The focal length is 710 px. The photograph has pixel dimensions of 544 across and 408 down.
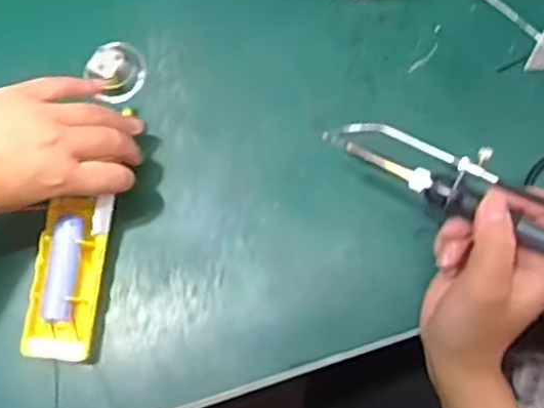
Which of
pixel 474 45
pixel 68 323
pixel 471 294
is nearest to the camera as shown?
pixel 471 294

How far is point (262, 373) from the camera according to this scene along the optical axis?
0.451m

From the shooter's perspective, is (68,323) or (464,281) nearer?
(464,281)

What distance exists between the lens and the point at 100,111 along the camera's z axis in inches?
16.36

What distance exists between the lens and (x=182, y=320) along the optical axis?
1.515ft

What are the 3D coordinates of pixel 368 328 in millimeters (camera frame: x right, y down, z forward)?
(61, 78, 452)

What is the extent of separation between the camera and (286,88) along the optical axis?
1.660ft

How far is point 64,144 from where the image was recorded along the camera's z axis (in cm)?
39.6

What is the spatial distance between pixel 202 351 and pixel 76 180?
136 mm

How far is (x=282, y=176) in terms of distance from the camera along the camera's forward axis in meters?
0.488

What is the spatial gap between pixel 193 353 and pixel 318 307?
3.33 inches

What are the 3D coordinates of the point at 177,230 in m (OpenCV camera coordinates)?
(-0.063, 0.017, 0.478)

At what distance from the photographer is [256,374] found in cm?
45.1

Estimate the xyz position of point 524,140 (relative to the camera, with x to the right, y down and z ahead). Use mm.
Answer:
(169, -43, 475)

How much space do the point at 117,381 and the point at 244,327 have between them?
8.6 centimetres

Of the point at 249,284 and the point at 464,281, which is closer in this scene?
the point at 464,281

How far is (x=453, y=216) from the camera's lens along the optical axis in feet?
1.333

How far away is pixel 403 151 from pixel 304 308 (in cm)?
12.3

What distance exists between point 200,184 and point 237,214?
0.034 m

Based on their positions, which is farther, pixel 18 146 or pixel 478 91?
pixel 478 91

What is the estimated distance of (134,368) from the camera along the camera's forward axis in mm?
454

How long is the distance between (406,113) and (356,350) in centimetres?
16.2

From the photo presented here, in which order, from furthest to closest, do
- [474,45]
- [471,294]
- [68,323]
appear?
[474,45] > [68,323] > [471,294]
